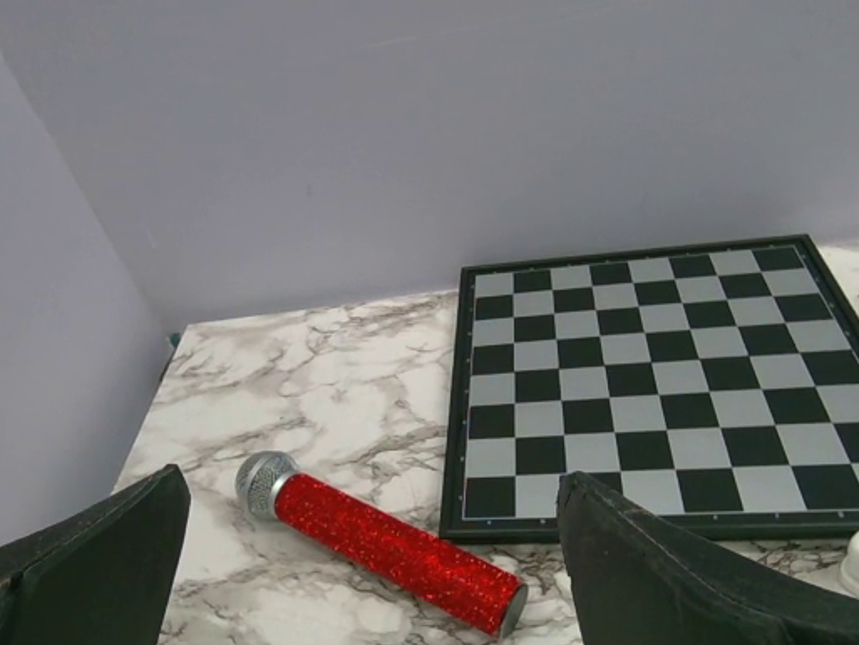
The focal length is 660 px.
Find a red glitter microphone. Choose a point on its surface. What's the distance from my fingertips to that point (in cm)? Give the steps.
Where the fingertips would meet: pixel (369, 487), depth ~ 14.9 cm
Red glitter microphone: pixel (432, 568), depth ~ 40.8 cm
Forward = object depth - fingertip depth = 40.8 - 14.9 = 25.9 cm
Right of the fingertips ~ 2.8 cm
Down from the fingertips ~ 8.3 cm
Total distance = sqrt(forward**2 + right**2 + down**2) = sqrt(25.9**2 + 2.8**2 + 8.3**2) = 27.3 cm
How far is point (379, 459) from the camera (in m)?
0.527
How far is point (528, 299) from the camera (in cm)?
60.2
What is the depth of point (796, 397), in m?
0.461
